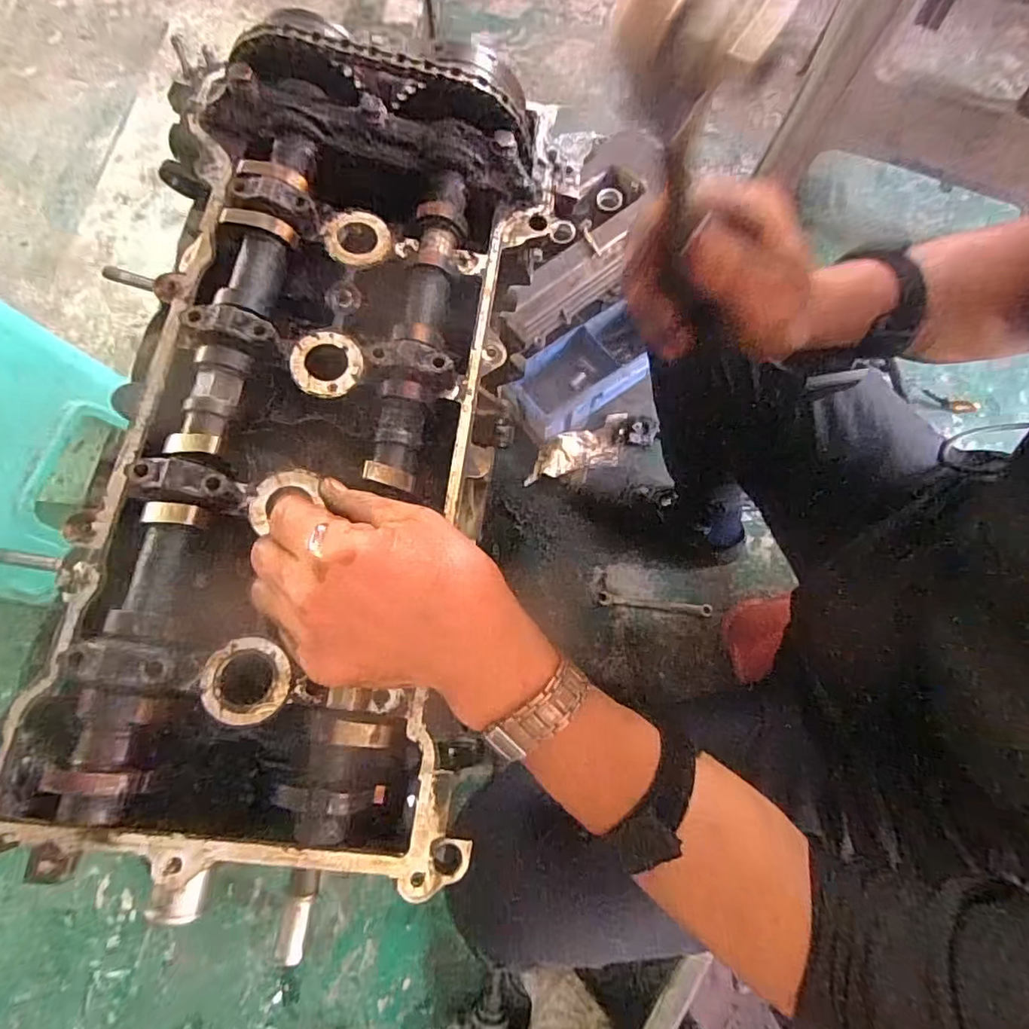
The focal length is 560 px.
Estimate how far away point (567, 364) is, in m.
0.831
